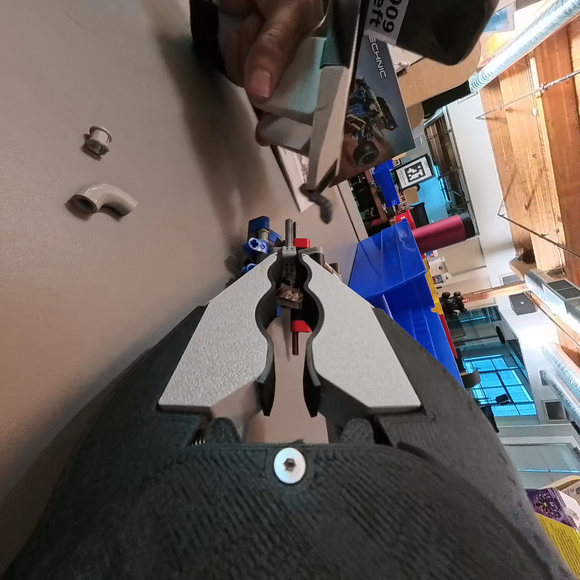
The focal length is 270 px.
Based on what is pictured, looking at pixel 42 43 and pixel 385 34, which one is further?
pixel 385 34

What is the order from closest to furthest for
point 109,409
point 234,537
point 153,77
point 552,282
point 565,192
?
point 234,537
point 109,409
point 153,77
point 565,192
point 552,282

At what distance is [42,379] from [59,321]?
0.016m

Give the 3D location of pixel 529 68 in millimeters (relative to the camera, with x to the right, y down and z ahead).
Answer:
(3660, -3397, 3948)

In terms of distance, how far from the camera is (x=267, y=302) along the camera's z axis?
0.101m

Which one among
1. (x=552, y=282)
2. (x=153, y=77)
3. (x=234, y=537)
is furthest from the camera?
(x=552, y=282)

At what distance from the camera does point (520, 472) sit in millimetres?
4995

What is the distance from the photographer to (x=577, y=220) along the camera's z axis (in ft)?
13.928

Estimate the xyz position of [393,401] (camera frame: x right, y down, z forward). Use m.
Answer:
(0.025, 0.027, 0.066)

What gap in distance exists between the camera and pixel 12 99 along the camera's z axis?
3.25 inches

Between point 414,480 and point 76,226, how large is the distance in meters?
0.118

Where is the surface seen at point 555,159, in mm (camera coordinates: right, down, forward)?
(4074, -2012, 4021)

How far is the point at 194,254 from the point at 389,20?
0.735 ft

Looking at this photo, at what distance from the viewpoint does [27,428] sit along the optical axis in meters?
0.069

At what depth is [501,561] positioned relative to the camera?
4.1cm

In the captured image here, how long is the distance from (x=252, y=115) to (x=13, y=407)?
10.78 inches

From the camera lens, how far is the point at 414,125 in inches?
58.06

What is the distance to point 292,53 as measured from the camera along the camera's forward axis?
15.4 cm

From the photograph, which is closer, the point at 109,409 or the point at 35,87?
the point at 109,409

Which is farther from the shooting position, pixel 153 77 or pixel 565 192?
pixel 565 192

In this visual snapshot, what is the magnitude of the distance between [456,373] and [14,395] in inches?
19.28

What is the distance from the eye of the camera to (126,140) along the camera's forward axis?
0.117m

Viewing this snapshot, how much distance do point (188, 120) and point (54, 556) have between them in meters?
0.191
